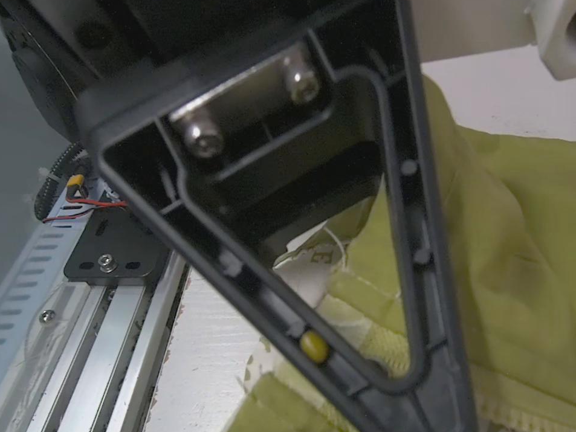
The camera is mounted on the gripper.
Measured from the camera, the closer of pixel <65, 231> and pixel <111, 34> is pixel <111, 34>.
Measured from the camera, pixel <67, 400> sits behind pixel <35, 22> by 18 cm.
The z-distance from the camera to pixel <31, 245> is 35 cm.
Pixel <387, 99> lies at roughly 8 cm from the camera.
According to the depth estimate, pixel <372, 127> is 9 cm from the camera.
